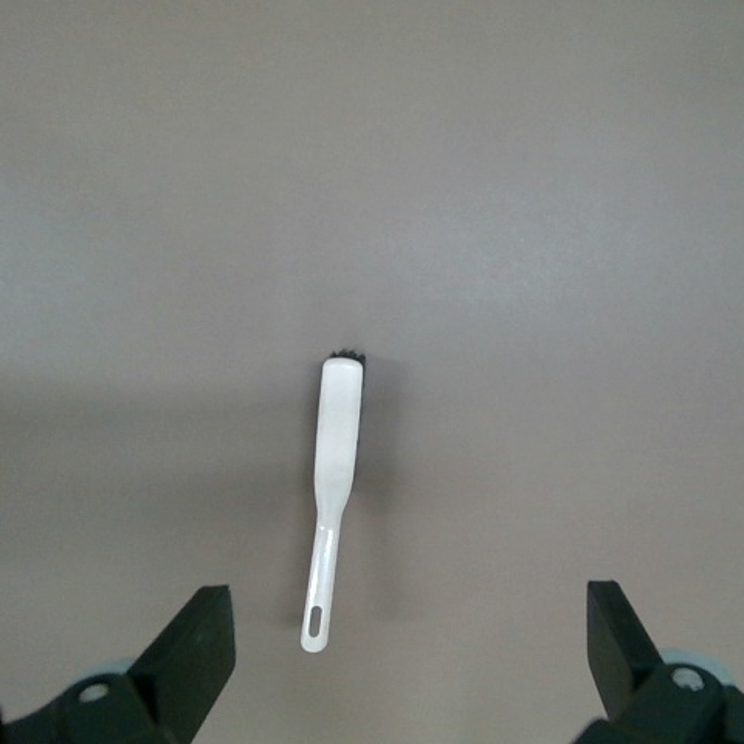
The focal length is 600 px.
Suppose you drive the end effector forward by 0.2m. Would you still come up short of the brush handle near (327, 533)? Answer yes or no. Yes.
Tell me if the brush handle near (327, 533) is further right than the fingers. Answer yes or no. No.
